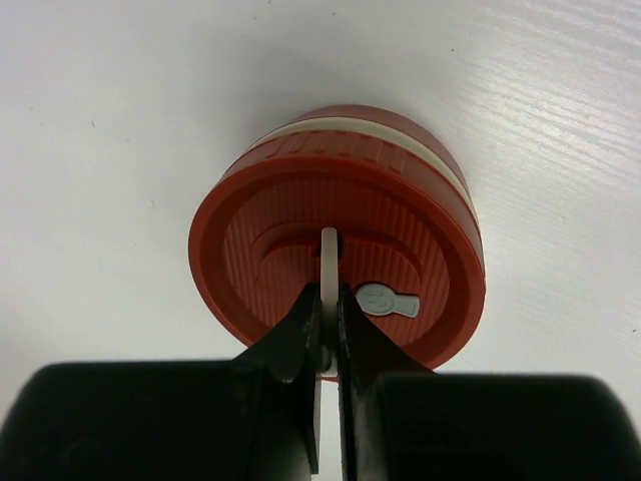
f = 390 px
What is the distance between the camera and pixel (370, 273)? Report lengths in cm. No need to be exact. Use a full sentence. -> Pixel (370, 273) sits 14 centimeters from the camera.
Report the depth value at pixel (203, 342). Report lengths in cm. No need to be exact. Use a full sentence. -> Pixel (203, 342) lies at roughly 29 centimeters from the camera.
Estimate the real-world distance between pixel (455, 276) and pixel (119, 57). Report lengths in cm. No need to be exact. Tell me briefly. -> Straight-line distance, pixel (455, 276) to pixel (119, 57): 19 centimeters.
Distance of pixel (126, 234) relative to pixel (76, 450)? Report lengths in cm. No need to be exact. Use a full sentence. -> The real-world distance between pixel (76, 450) and pixel (126, 234) is approximately 25 centimeters.
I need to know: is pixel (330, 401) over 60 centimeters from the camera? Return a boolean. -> False
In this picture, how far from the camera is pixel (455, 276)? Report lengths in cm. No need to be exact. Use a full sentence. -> Pixel (455, 276) has a depth from the camera of 14 centimeters.
